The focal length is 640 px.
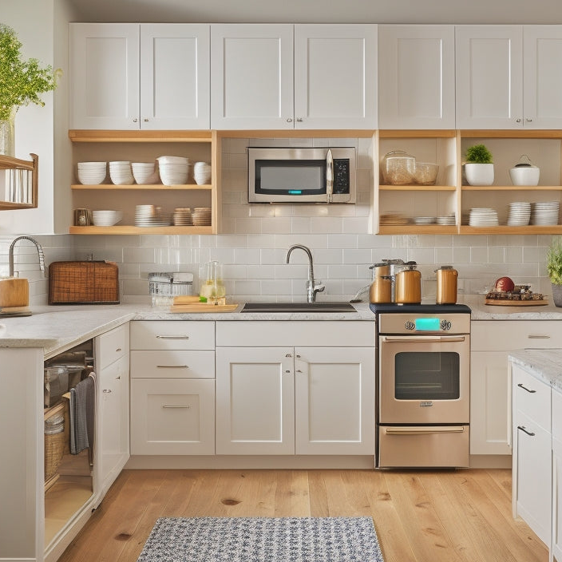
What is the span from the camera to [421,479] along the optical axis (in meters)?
3.56

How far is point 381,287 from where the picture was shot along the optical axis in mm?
3860

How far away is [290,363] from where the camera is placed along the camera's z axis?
3.65 m

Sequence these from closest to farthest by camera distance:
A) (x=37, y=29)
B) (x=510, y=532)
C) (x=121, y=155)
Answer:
(x=510, y=532) → (x=37, y=29) → (x=121, y=155)

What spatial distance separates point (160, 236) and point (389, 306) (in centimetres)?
165

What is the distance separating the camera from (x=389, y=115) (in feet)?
12.8

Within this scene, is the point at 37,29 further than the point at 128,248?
No

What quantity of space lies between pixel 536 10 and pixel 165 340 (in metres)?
2.94

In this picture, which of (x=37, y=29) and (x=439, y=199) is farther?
(x=439, y=199)

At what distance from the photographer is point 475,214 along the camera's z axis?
4.06 m

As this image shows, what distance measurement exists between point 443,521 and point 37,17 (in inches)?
133

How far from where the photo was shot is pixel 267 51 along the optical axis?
3886 mm

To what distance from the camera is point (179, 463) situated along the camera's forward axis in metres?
3.74

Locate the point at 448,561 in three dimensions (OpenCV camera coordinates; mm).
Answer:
(677, 1137, 2587)

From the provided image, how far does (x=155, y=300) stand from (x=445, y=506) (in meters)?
2.07

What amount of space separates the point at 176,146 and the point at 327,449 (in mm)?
2178

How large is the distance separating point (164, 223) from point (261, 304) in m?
0.82

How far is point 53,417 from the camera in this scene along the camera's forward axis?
2595 millimetres

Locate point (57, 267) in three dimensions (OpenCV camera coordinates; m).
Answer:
(-1.38, -0.08, 4.00)

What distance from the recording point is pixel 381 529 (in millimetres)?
2892

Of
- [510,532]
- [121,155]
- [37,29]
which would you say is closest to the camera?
[510,532]

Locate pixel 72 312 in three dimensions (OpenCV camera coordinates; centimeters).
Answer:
(-115, 17, 356)
